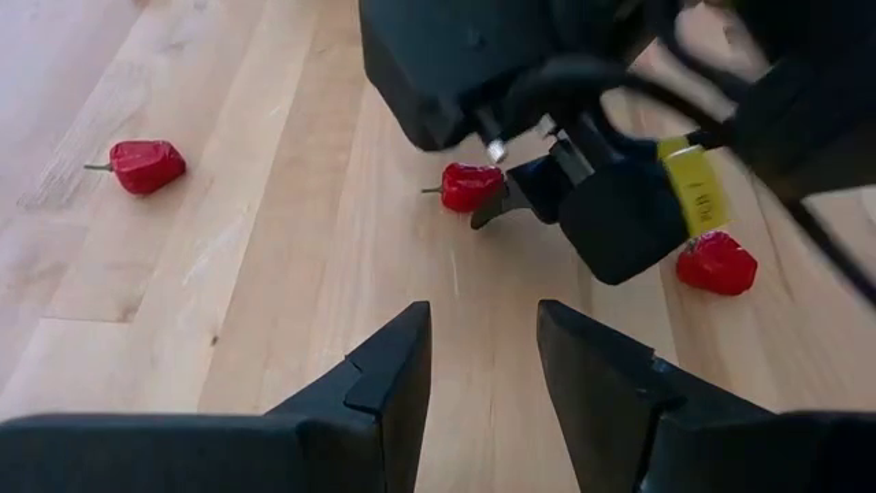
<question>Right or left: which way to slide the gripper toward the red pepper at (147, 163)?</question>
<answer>Left.</answer>
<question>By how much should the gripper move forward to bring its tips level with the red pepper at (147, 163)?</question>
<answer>0.155 metres.</answer>
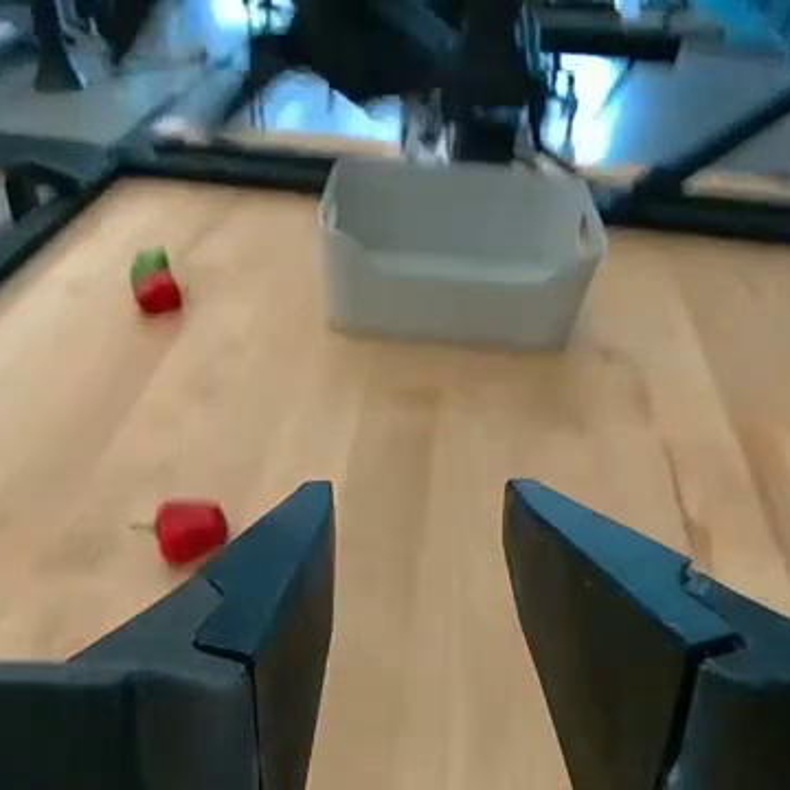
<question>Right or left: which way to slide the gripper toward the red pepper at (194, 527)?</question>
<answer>Left.</answer>
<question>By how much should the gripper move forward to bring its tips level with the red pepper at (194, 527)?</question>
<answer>0.208 metres.</answer>
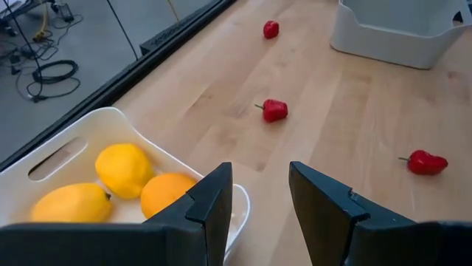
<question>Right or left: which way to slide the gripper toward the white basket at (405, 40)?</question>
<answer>Right.</answer>
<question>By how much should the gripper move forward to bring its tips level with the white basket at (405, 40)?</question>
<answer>0.315 metres.</answer>
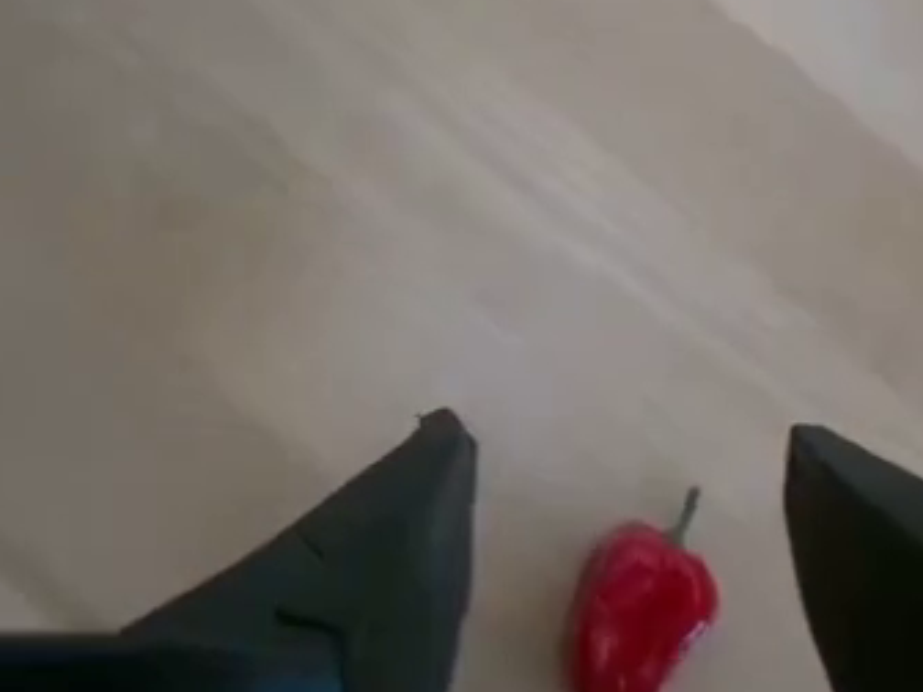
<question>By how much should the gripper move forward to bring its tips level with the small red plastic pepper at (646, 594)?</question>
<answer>0.039 metres.</answer>
